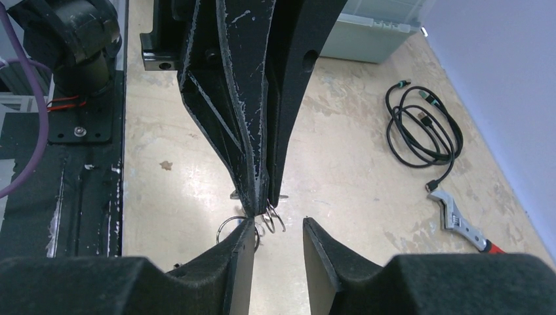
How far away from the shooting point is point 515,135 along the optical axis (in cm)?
59.5

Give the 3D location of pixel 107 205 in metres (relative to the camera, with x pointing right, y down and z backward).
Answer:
(-0.214, 0.053, -0.343)

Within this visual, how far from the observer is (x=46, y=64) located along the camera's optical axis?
321 mm

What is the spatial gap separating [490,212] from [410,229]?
196 mm

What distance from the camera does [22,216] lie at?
309mm

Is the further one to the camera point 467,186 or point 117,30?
point 467,186

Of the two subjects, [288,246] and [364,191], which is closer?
[288,246]

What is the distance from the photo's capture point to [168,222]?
356mm

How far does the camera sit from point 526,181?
0.58 metres

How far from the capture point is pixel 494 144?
62.3cm

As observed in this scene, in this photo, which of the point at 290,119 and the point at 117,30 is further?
the point at 117,30

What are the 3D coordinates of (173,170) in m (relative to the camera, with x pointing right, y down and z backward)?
(-0.150, 0.012, -0.389)

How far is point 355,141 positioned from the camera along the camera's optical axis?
51.0 cm

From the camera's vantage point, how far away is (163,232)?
349mm

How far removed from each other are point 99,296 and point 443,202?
1.812 ft

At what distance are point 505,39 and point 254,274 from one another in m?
0.70

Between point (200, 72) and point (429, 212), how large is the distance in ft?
1.55
